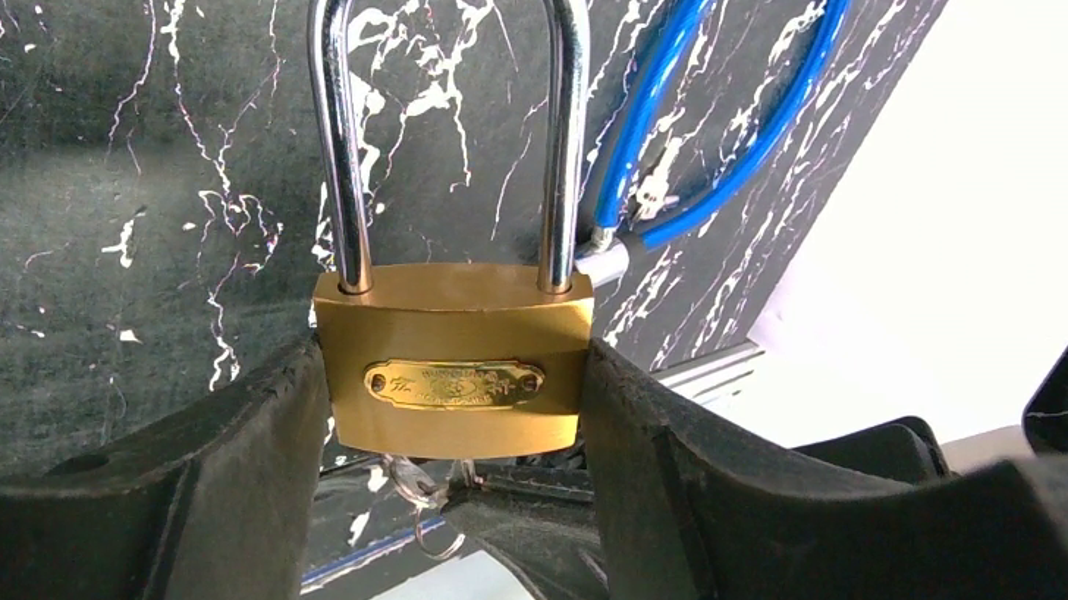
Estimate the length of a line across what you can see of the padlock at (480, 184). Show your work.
Real size ≈ 4.6 cm
Edge pixels: (328, 187), (578, 183)
Apparent size = √((578 - 328)² + (187 - 183)²) = 250 px
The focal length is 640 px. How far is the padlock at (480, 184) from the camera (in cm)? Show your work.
Distance = focal length × real size / apparent size = 640 × 4.6 / 250 = 11.8 cm
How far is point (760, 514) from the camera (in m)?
0.06
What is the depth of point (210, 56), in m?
0.18
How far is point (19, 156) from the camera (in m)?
0.16
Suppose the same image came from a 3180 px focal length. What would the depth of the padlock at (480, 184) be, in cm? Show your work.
Distance = focal length × real size / apparent size = 3180 × 4.6 / 250 = 58.5 cm
